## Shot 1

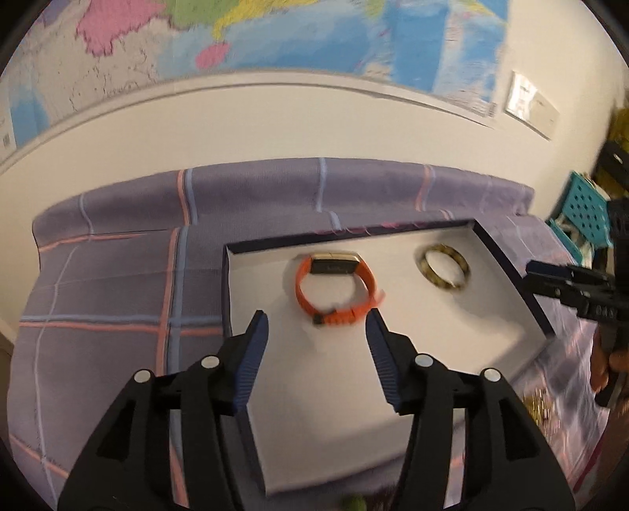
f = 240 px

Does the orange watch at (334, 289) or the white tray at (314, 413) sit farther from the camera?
the orange watch
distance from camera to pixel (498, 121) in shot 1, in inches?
11.3 in
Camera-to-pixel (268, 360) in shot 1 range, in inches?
6.1 in
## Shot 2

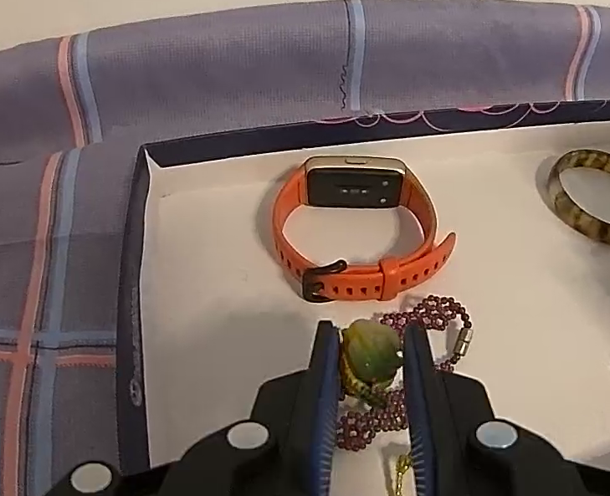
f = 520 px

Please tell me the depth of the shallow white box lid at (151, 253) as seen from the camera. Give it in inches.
7.9 in
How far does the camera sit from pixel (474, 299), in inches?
7.6 in
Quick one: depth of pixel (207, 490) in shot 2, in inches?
2.8 in
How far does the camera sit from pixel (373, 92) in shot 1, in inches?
9.4 in
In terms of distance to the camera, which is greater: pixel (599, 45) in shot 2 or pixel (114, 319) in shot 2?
pixel (599, 45) in shot 2
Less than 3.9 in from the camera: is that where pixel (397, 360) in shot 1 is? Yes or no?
yes
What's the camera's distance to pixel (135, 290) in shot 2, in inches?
6.8 in
